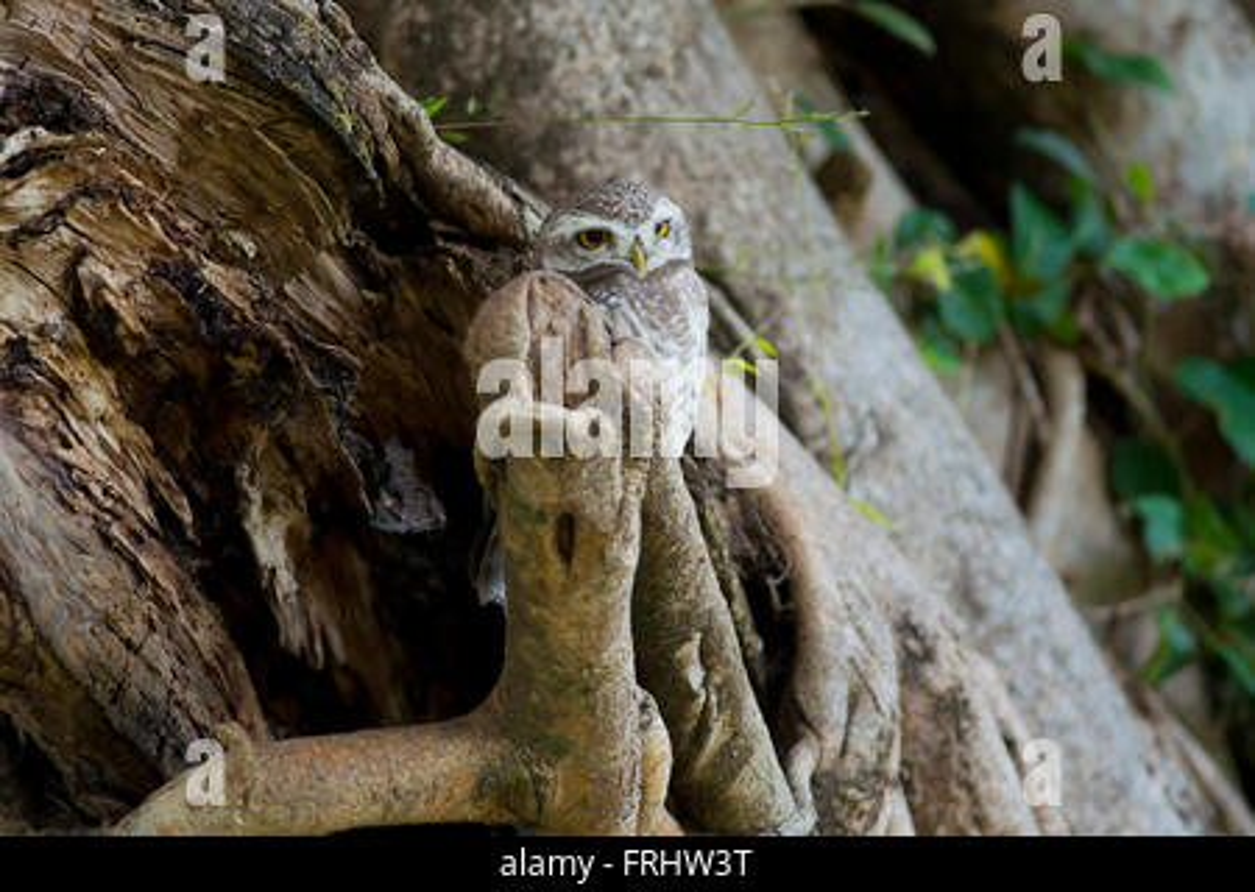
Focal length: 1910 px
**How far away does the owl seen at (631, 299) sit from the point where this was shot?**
786 millimeters.

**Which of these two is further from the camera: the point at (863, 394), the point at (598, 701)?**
The point at (863, 394).

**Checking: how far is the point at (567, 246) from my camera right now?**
802 millimeters.

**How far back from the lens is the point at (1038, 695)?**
1087 millimeters.

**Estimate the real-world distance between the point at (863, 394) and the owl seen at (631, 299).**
308 millimeters.

